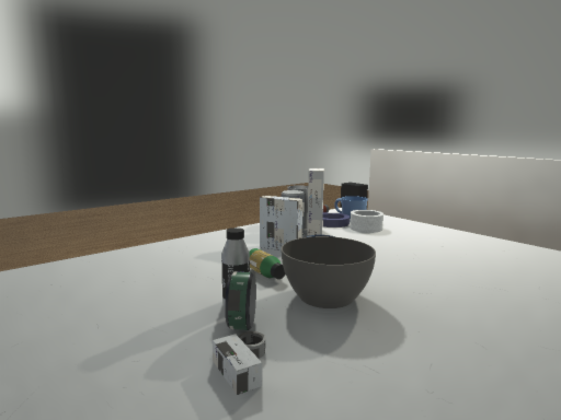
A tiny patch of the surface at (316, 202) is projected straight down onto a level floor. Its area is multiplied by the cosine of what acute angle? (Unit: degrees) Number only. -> 90
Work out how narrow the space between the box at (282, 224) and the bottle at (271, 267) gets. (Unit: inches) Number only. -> 4.6
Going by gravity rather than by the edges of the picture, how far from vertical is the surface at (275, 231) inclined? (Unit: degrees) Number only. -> 0
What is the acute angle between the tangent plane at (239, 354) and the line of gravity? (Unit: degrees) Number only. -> 90
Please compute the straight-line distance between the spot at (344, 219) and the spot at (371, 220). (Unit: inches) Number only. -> 3.8
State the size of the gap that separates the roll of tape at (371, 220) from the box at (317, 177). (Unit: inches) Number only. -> 3.4
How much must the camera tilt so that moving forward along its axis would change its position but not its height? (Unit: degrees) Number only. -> 12
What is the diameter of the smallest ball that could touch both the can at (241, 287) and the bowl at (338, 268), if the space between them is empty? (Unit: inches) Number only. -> 2.5
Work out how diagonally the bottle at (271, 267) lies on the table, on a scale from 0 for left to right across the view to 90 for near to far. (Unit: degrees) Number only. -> 55
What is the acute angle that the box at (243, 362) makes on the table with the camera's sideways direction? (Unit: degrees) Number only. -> 60
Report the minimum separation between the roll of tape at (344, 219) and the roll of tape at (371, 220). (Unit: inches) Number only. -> 0.4
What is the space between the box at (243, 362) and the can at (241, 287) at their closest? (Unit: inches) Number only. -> 1.4
